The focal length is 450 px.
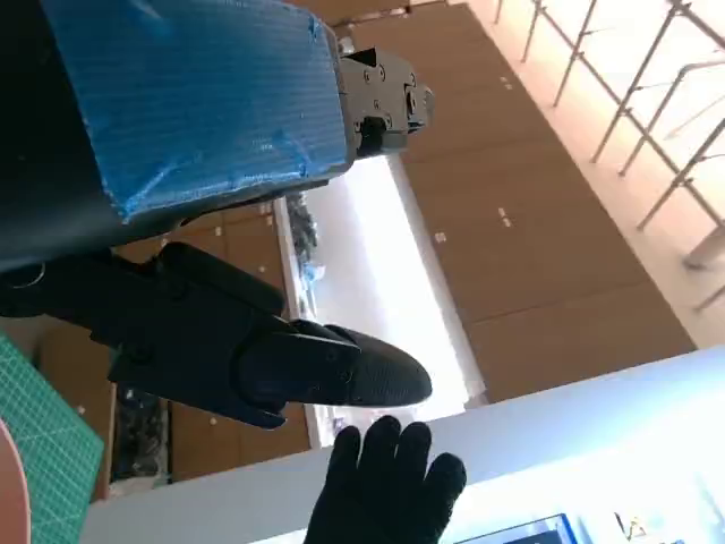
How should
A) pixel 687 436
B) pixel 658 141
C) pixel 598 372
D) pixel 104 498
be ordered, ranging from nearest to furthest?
1. pixel 687 436
2. pixel 104 498
3. pixel 598 372
4. pixel 658 141

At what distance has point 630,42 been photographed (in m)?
2.83

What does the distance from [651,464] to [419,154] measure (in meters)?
1.73

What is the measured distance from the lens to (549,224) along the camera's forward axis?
2.00 meters

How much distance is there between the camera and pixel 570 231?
1963 mm

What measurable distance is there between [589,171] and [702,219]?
0.62 metres

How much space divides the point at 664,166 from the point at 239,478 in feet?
9.06

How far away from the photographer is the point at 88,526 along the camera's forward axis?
0.91m

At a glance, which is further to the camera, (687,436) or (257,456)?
(257,456)

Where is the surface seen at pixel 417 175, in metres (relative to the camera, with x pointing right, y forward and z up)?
(0.285, 2.249, 0.505)

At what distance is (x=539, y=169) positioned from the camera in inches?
85.46

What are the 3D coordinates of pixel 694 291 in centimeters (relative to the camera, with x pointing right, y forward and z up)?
(162.4, 213.7, -8.2)

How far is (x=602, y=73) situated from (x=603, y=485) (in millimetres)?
2901

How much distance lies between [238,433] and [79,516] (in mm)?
1273

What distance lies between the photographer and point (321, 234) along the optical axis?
2.45m

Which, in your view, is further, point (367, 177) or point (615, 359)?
point (367, 177)

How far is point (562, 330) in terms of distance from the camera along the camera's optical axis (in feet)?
5.66

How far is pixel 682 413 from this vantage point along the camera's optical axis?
3.065ft

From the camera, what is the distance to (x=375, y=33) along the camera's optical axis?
116.29 inches

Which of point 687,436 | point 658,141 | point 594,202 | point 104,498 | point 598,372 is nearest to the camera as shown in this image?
point 687,436

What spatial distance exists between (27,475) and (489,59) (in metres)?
2.92

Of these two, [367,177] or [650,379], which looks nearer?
[650,379]

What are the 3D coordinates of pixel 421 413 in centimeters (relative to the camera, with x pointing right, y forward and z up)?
(25.5, 185.5, -57.7)
